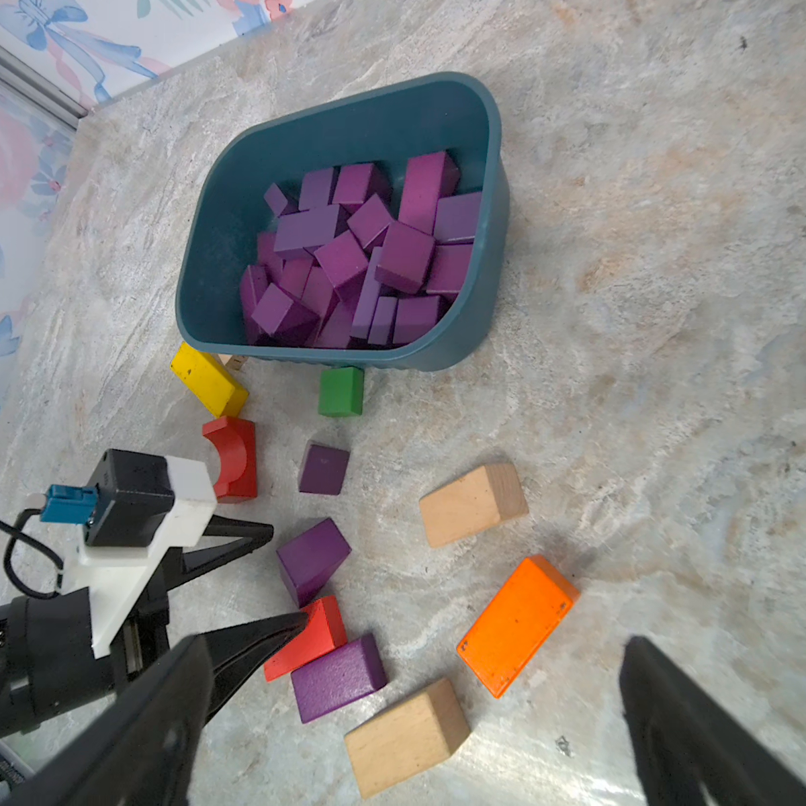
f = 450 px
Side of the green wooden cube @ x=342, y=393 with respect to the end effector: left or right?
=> Left, judging by the image.
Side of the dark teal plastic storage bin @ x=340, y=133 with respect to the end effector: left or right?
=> Left, judging by the image.
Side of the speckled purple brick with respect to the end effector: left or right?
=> Left, judging by the image.
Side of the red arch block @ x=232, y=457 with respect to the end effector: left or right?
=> Left, judging by the image.
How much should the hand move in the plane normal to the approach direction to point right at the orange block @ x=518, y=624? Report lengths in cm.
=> To center the orange block @ x=518, y=624 on the tool axis, the gripper moves 4.7 centimeters right and 11.1 centimeters down.
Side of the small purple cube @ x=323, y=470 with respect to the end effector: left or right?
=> Left, judging by the image.
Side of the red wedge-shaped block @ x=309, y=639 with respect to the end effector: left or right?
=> Left, judging by the image.
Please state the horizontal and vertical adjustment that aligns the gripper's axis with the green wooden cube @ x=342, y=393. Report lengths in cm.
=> In the gripper's own frame, pointing the fingers straight at the green wooden cube @ x=342, y=393 calls for a shift of 6.2 centimeters left and 5.4 centimeters down.
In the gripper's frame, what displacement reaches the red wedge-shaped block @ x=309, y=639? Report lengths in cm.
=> Move the gripper 7.9 centimeters left, 17.9 centimeters down and 14.2 centimeters forward.
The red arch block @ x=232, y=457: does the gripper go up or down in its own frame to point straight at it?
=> To aim directly at the red arch block @ x=232, y=457, the end effector must shift, in its own frame, down.
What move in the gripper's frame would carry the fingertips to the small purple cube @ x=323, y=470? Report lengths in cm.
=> In the gripper frame, the offset from the fingertips to the small purple cube @ x=323, y=470 is 7.4 centimeters left, 9.5 centimeters down and 20.3 centimeters forward.
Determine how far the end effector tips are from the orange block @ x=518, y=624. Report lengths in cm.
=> Looks like 15.6 centimeters.
